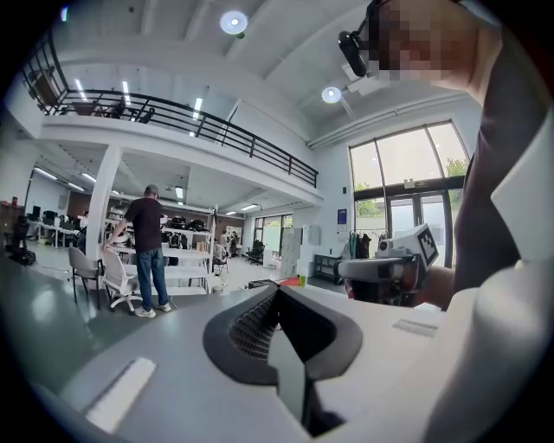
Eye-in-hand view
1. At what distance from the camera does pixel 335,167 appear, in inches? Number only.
159.5
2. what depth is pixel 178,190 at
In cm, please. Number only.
326.9
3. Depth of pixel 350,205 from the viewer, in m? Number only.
3.533
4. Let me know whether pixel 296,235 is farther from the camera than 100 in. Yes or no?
yes
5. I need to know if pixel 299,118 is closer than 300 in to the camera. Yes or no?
yes
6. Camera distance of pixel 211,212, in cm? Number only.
228.7
